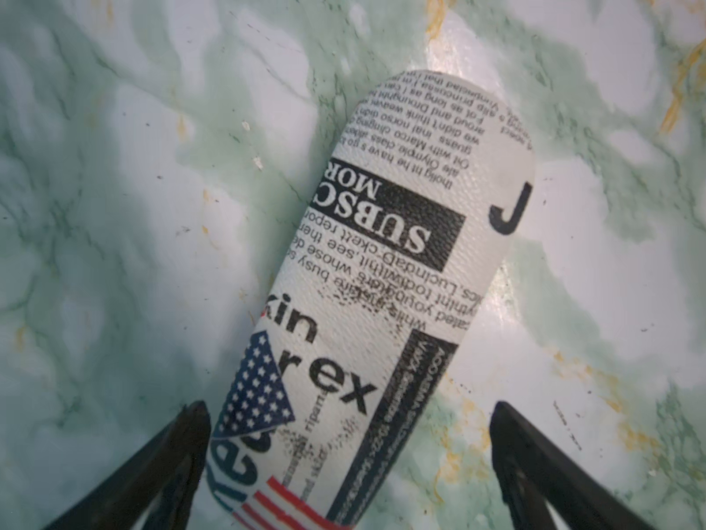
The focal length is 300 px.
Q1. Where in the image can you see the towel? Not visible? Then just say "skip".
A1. skip

